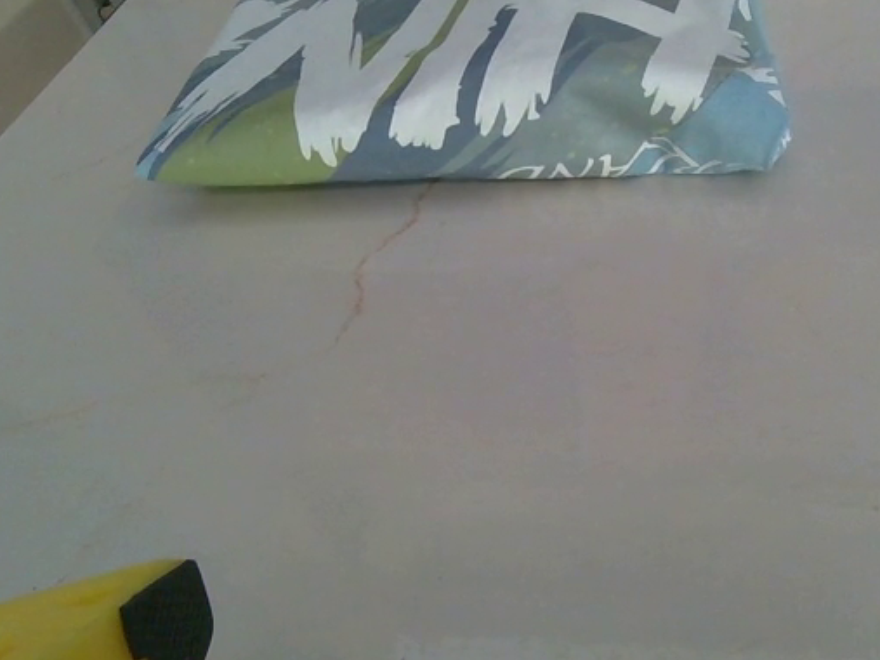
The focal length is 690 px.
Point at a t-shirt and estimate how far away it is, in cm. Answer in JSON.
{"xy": [481, 54], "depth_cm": 21.2}
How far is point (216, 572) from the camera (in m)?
0.16
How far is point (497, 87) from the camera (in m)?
0.21
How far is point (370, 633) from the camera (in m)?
0.15
